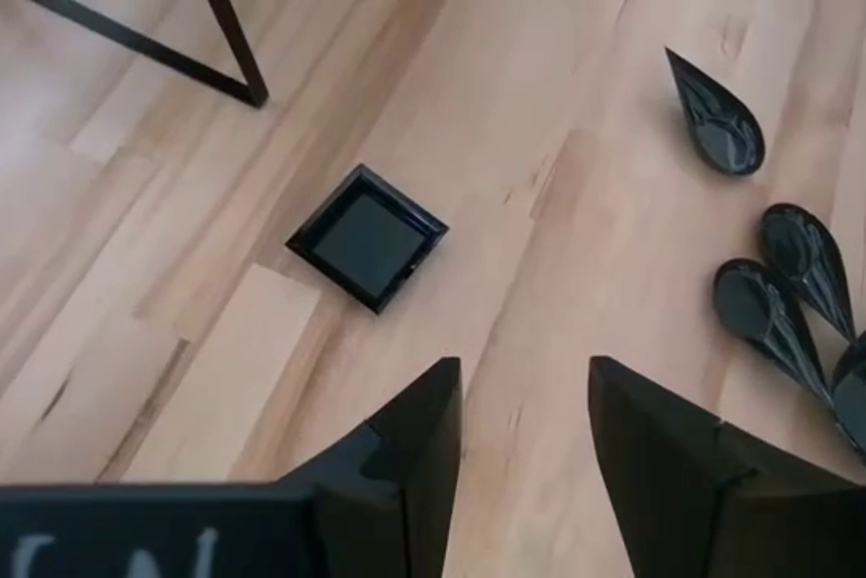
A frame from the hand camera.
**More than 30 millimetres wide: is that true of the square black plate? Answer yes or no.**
Yes.

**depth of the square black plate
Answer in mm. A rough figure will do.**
288

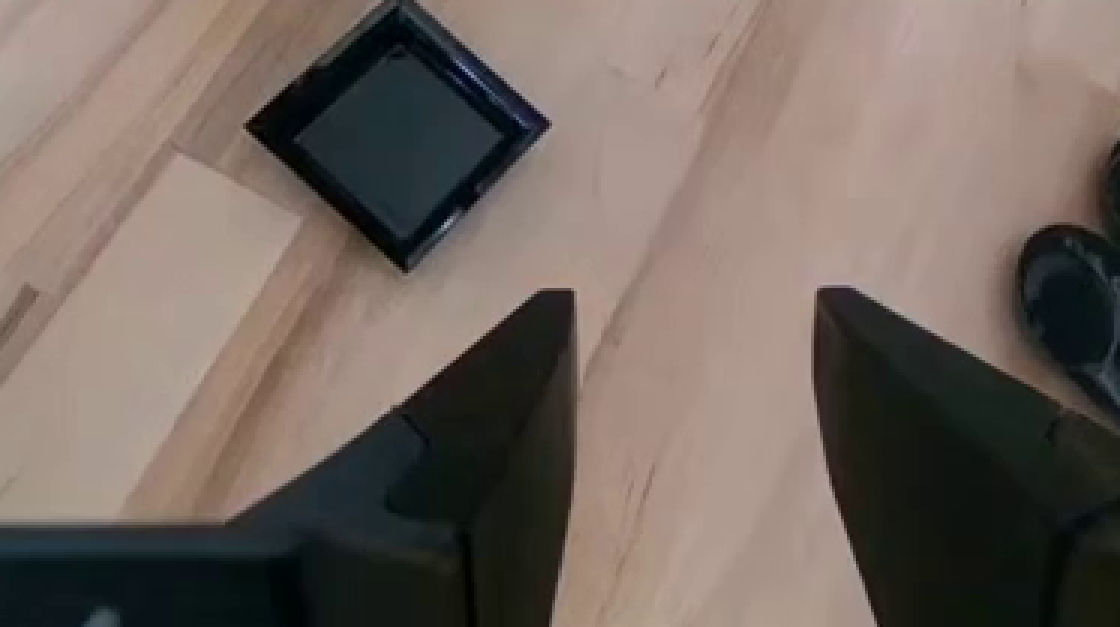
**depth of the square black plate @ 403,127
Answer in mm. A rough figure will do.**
290

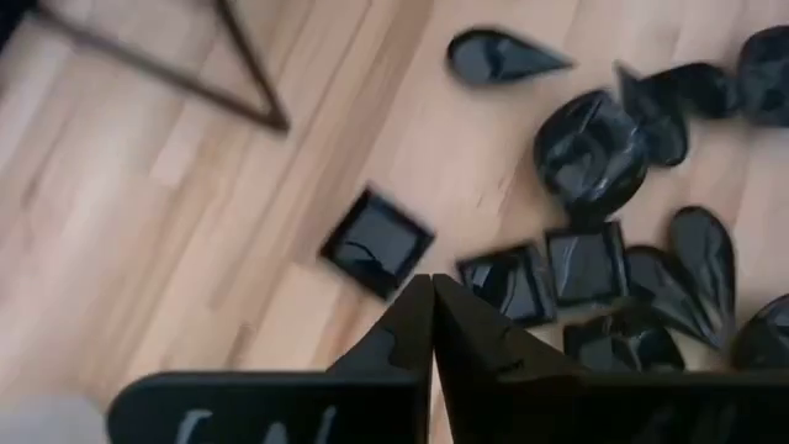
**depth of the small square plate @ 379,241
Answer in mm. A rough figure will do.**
288

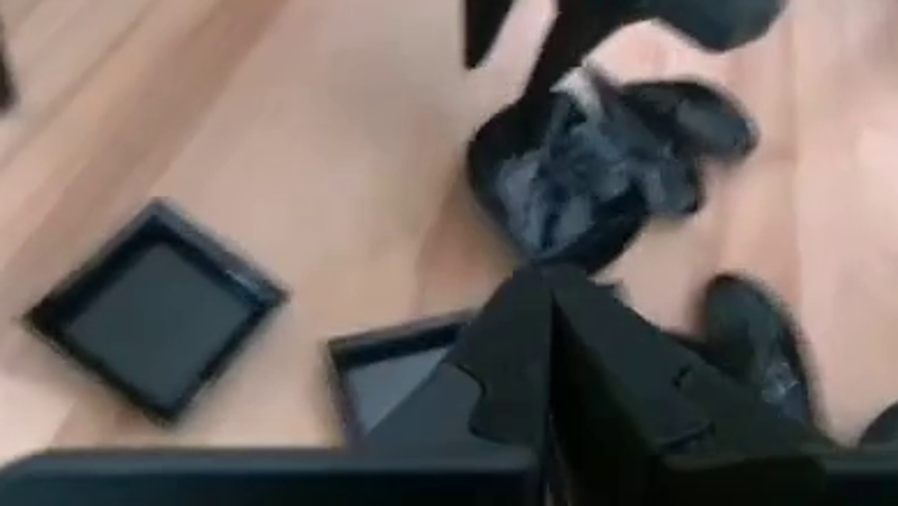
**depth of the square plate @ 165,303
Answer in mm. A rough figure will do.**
264

